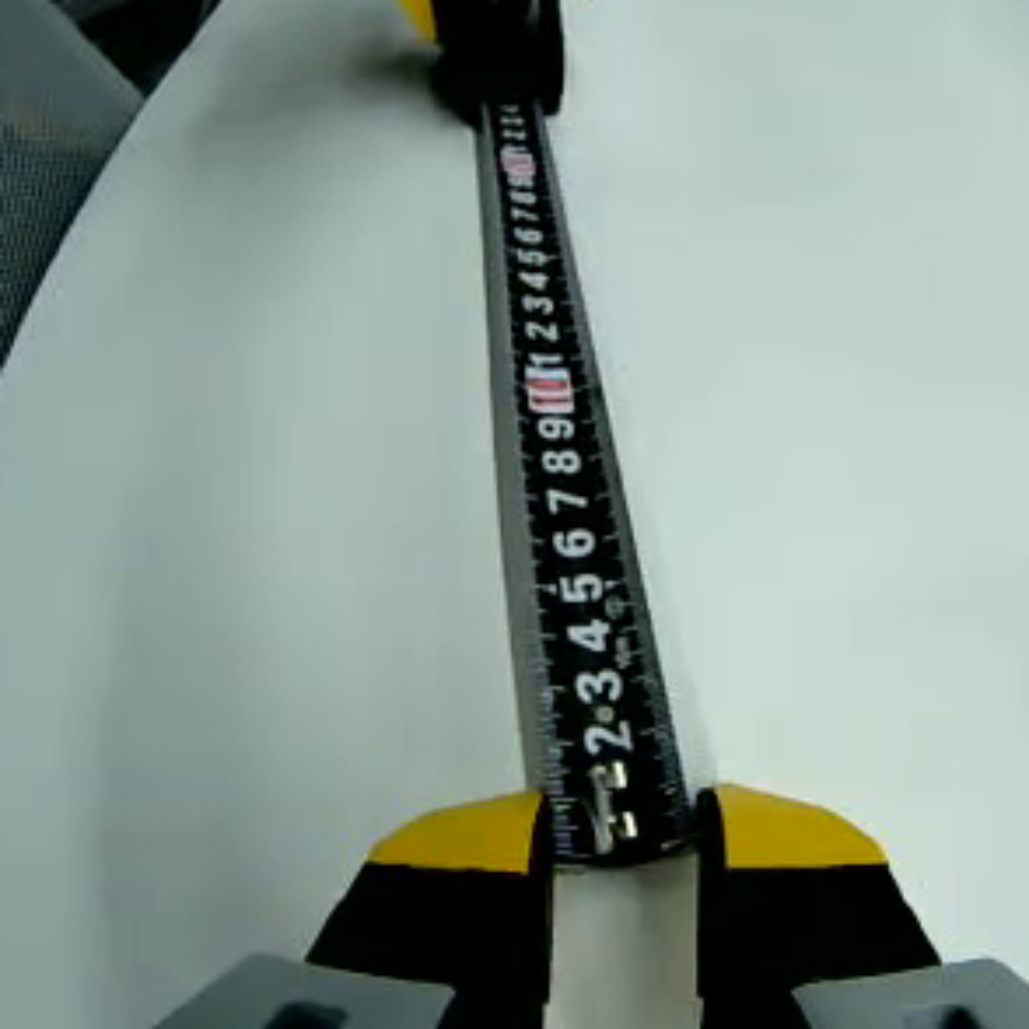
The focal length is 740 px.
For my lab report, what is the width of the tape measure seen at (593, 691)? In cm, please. 2.6 cm
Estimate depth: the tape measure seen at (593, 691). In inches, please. 5.1 in
